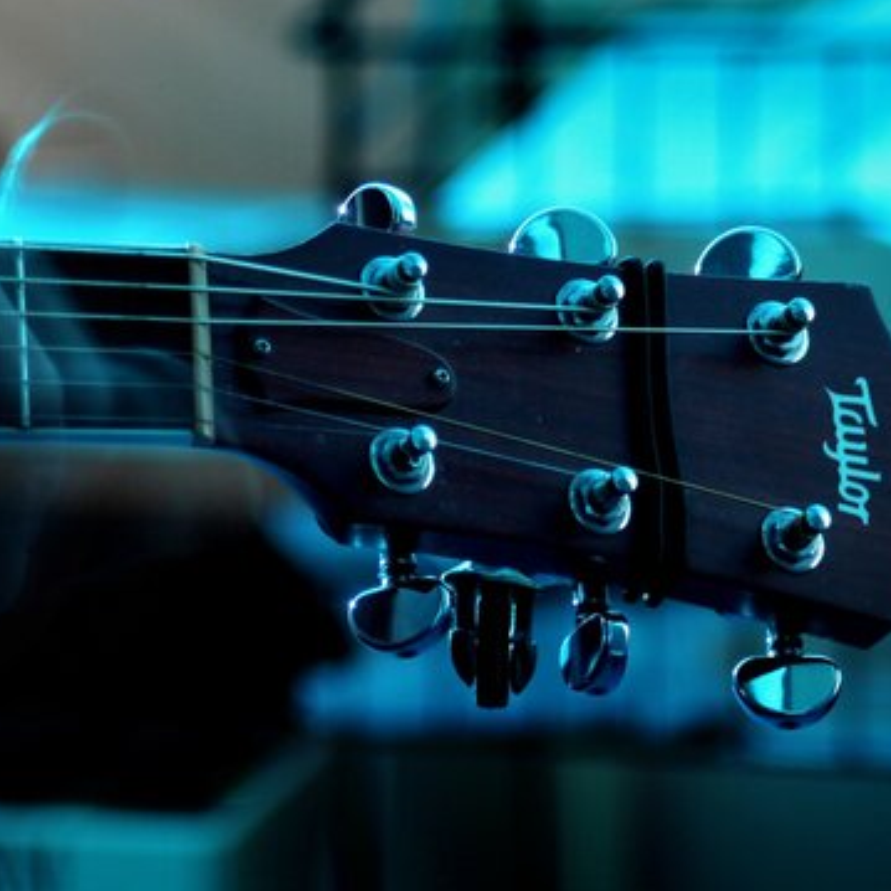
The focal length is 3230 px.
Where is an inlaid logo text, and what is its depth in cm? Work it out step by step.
Pixel: (852, 447)
Edges: (855, 378), (855, 517)
Apparent span = 517 − 378 = 139 px
Real span ≈ 3.4 cm
Distance = focal length × real span / apparent span = 3230 × 3.4 / 139 = 79.0 cm
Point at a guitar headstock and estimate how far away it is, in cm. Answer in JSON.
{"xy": [584, 440], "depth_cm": 77.1}
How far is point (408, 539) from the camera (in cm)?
76.3
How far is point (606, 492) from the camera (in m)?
0.755
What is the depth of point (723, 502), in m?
0.770
